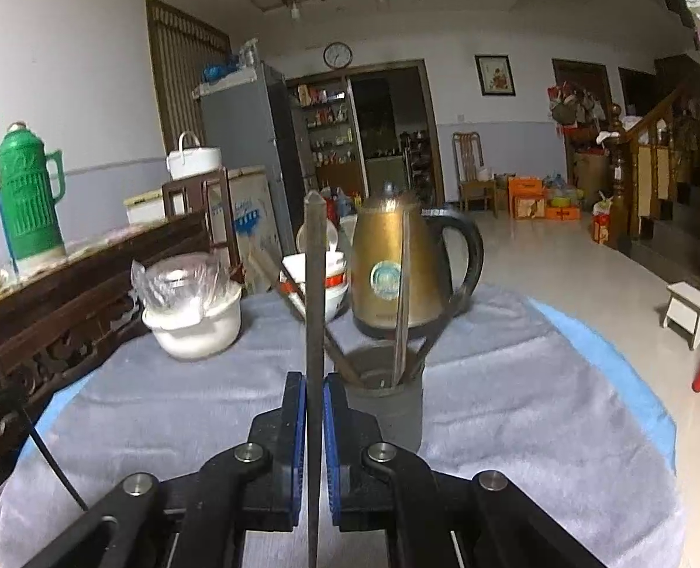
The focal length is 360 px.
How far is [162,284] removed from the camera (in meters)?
0.50

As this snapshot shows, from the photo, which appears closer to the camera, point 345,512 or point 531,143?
point 345,512

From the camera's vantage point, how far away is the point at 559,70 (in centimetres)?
354.4

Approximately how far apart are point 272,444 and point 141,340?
0.67m

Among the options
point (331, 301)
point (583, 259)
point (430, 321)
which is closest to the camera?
point (430, 321)

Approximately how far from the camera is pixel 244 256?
211.7 centimetres

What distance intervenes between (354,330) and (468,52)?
14.893 ft

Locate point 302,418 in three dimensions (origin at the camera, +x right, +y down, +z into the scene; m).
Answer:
(-0.013, 0.038, 0.095)

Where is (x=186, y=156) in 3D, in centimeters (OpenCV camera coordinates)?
(-87.2, -70.1, 171.9)

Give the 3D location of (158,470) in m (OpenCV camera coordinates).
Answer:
(-0.204, 0.207, 0.316)

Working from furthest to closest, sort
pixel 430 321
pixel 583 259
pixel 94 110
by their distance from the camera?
pixel 583 259
pixel 94 110
pixel 430 321

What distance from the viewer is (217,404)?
1.415 ft

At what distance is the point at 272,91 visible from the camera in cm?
266.1

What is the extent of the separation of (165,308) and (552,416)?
54.9cm

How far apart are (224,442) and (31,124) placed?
1776 mm

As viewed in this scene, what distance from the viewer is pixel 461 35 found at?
3577 mm

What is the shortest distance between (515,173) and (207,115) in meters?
3.65

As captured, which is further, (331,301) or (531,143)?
(531,143)

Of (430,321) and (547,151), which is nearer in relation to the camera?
(430,321)

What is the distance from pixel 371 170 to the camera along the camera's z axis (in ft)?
15.74

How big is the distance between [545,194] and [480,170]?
88.9cm

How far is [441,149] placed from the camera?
4.21 meters

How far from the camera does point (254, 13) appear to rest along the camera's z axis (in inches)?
119.71
